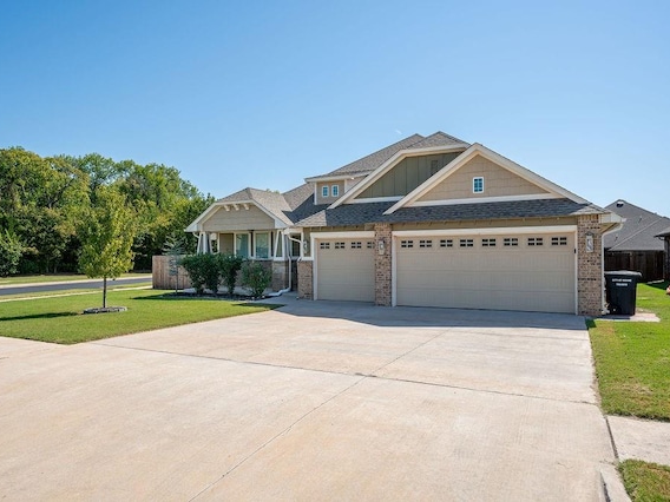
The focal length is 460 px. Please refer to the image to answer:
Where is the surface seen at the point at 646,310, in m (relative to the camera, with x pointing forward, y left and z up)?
(14.47, -9.64, -1.84)

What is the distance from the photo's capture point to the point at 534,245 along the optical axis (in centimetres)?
1399

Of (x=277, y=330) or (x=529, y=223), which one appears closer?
(x=277, y=330)

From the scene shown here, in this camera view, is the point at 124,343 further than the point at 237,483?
Yes

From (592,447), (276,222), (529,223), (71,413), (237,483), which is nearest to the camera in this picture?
(237,483)

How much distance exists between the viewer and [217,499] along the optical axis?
134 inches

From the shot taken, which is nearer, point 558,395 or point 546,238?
point 558,395

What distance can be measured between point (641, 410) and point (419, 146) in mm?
13990

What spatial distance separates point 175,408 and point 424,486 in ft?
10.4

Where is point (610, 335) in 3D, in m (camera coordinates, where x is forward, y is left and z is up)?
(10.06, -5.93, -1.82)

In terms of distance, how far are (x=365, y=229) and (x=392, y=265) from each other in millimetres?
1750

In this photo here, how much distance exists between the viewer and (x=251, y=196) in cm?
2362

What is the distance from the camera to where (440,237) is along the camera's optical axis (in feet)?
50.4

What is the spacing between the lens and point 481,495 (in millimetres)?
3460

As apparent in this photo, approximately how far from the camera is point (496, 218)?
1404 cm

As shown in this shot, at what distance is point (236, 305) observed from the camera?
16002mm

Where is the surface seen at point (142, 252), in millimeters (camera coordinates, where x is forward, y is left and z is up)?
(43615, 18554, -171)

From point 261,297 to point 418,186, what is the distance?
7655 mm

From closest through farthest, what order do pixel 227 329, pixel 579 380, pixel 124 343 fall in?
1. pixel 579 380
2. pixel 124 343
3. pixel 227 329

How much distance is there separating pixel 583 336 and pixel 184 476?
9.16m

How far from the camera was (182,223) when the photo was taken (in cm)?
4041

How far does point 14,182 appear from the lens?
1743 inches

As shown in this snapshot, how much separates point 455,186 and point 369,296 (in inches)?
193
